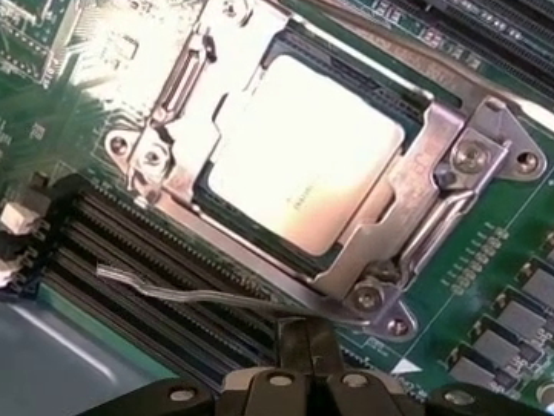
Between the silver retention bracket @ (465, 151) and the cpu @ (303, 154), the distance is 1.6 inches.
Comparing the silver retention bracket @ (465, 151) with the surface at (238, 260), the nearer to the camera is the silver retention bracket @ (465, 151).
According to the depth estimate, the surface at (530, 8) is 5.4 inches from the camera.
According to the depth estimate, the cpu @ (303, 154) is 6.1 inches from the camera.
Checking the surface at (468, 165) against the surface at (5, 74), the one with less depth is the surface at (468, 165).
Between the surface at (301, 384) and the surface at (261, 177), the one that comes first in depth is the surface at (301, 384).
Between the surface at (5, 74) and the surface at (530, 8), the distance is 5.7 inches.
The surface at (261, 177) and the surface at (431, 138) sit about 1.7 inches from each other.
